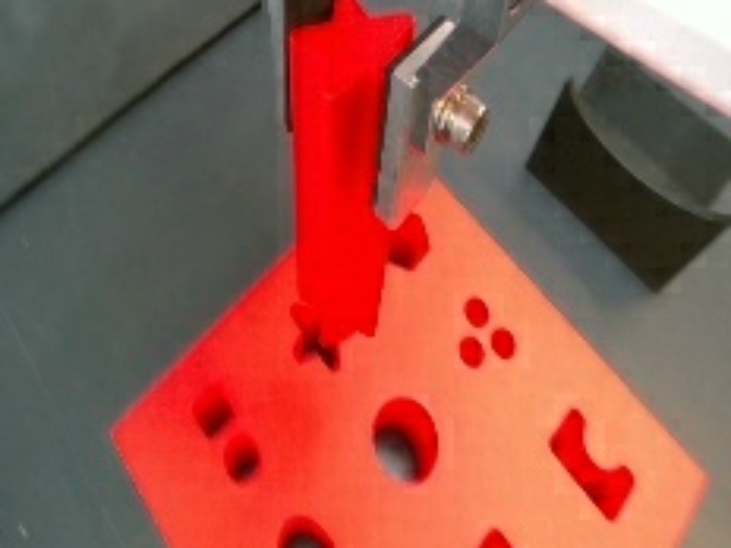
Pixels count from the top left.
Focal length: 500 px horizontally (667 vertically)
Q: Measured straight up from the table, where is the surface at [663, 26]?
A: 27.5 centimetres
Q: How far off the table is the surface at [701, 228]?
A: 5.9 centimetres
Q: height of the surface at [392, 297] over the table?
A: 5.0 centimetres
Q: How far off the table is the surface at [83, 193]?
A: 0.0 centimetres
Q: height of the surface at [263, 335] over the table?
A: 4.9 centimetres
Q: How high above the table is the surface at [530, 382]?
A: 4.9 centimetres
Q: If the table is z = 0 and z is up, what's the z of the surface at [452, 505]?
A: 4.9 centimetres
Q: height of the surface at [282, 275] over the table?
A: 4.9 centimetres
